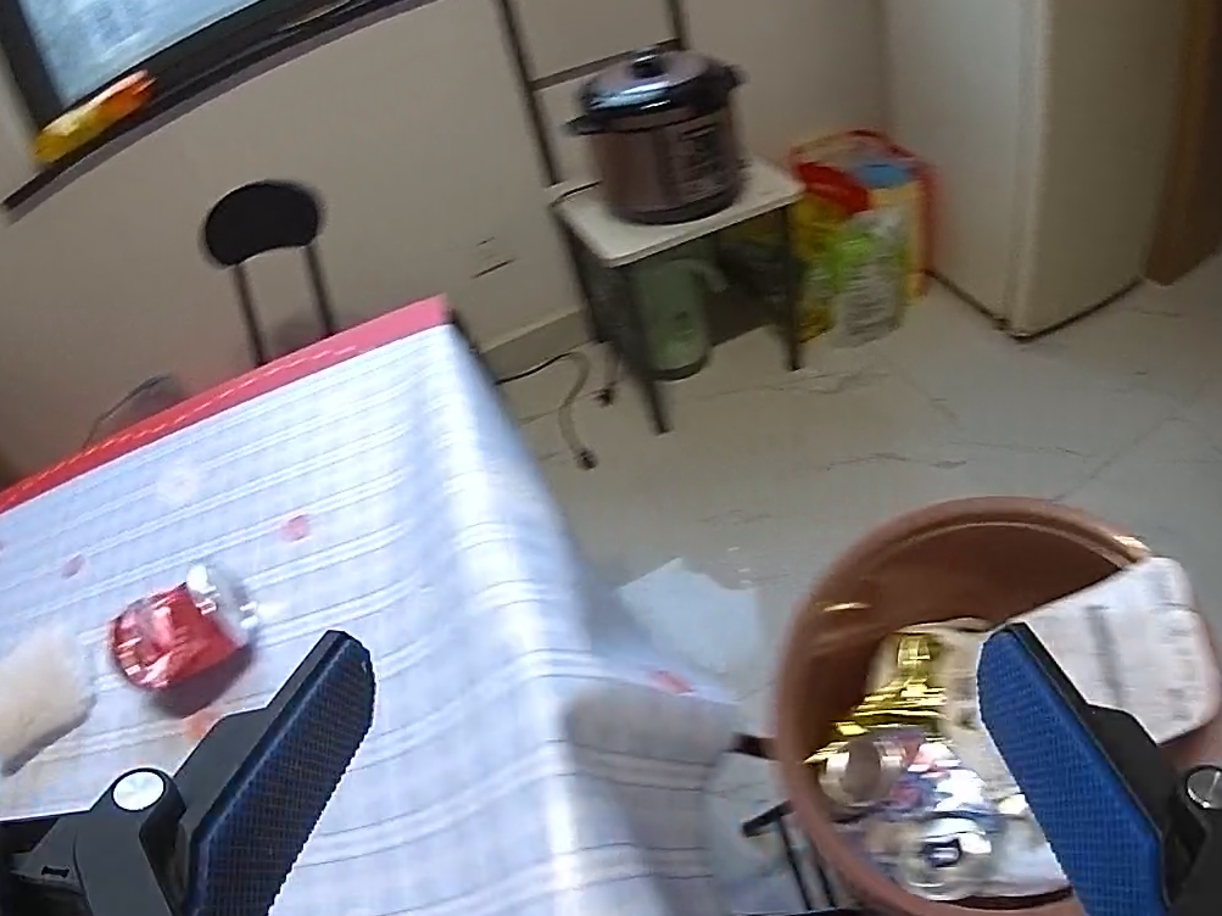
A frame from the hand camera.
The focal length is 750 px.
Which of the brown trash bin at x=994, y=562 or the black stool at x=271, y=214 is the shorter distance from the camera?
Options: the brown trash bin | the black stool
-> the brown trash bin
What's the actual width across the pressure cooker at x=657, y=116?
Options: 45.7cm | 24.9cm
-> 24.9cm
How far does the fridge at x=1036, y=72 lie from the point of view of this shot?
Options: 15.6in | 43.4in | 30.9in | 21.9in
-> 43.4in
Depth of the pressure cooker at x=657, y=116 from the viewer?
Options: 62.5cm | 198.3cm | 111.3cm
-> 111.3cm
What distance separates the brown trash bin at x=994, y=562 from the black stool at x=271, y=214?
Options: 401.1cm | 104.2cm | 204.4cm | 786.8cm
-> 104.2cm
